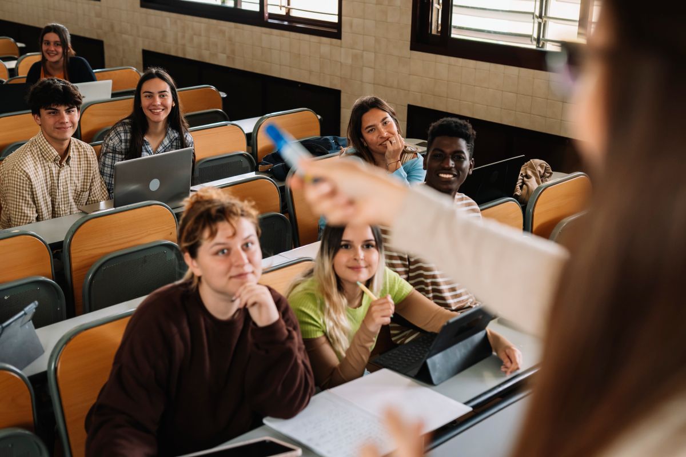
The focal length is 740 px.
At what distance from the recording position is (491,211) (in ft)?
11.3

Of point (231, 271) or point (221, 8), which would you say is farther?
point (221, 8)

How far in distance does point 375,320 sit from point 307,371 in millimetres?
256

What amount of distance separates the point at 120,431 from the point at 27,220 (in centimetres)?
210

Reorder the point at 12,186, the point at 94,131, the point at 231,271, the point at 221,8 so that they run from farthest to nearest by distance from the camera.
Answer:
1. the point at 221,8
2. the point at 94,131
3. the point at 12,186
4. the point at 231,271

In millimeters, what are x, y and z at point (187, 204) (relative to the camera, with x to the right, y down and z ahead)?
(-460, -72, 2193)

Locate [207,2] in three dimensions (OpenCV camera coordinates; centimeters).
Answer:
(-139, -232, 762)

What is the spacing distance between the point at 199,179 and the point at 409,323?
209 cm

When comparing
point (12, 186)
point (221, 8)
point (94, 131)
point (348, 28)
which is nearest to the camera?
point (12, 186)

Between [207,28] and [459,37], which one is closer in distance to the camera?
[459,37]

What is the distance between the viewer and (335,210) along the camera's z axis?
2.41 ft

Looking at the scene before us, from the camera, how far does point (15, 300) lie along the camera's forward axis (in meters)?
2.72

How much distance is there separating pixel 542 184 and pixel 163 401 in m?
2.56

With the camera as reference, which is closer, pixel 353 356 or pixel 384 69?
pixel 353 356

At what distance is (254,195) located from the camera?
365 cm

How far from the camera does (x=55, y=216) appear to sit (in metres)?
3.86

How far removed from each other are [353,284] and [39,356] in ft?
3.43

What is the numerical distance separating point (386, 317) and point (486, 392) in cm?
37

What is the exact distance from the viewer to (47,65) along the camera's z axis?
6109 millimetres

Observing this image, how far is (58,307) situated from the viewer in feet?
9.35

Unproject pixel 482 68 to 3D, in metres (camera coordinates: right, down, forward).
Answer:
(1.03, -1.18, 5.48)

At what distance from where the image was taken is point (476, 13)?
5484 mm

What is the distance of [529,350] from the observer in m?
2.48
